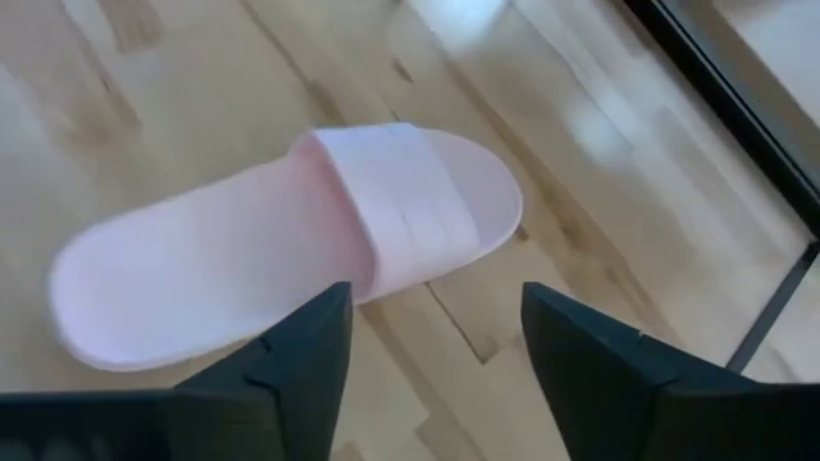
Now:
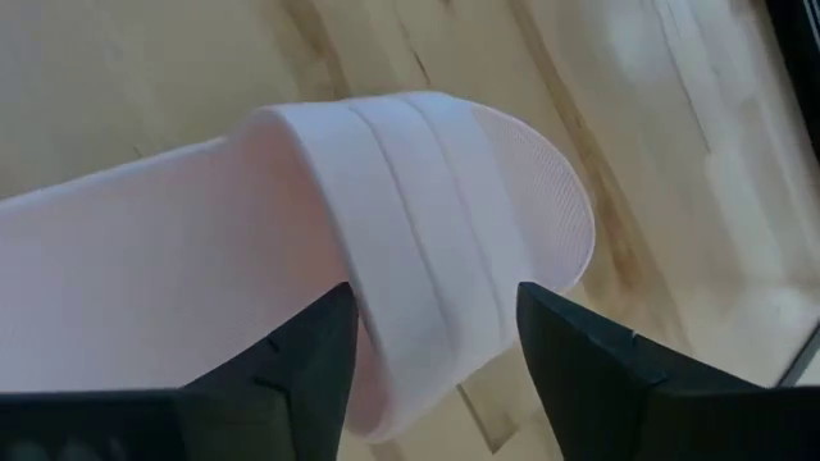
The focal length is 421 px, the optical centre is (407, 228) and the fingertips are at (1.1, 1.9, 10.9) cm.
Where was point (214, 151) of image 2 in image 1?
[278, 166]
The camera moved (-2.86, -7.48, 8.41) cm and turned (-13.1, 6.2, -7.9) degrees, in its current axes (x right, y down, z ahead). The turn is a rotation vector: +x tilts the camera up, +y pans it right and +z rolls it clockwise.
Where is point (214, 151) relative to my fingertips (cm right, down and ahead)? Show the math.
In image 1: (278, 166)
Lens distortion: small
Corrected for the turn = (278, 166) rotated by (13.1, -6.2, 7.9) degrees = (233, 35)
Shift in y = 35 - 151 = -116 px
Pixels from centre = 35 - 228 = -193 px
Depth = (focal length * move down - pixels from centre * move ahead) / shift = (421 * (-7.48) - (-193) * 8.41) / (-116) = (-3149.08 - (-1623.13)) / (-116) = -1525.95 / (-116) = 13.2 cm
Right of the camera = (x - centre x) * depth / focal length = (214 - 407) * 13.2 / 421 = -6.1 cm
Down from the camera = (y - centre y) * depth / focal length = (151 - 228) * 13.2 / 421 = -2.4 cm
From the fingertips = (right, down, depth) - fingertips = (-6.1, -2.4, 13.2) - (1.1, 1.9, 10.9) = (-7.2, -4.3, 2.3) cm
Would closing now pinch that exact spot? no
